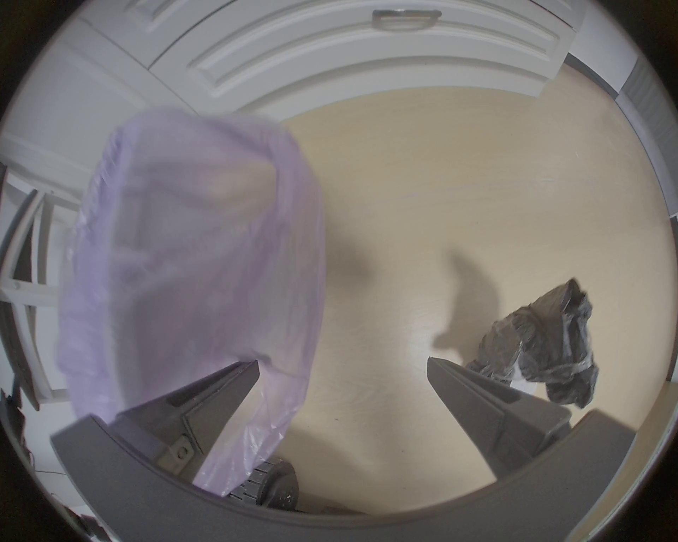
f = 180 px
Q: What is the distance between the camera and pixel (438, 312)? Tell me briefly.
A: I'd say 225 mm.
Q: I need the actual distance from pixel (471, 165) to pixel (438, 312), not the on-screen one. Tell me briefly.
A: Around 239 mm.
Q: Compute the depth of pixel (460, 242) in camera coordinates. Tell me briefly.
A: Roughly 226 mm from the viewpoint.
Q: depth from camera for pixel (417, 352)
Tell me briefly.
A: Estimated at 226 mm.
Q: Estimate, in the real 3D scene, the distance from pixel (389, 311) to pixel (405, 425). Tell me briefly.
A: Around 181 mm.
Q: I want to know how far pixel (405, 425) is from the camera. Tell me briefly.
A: 215 mm or so.
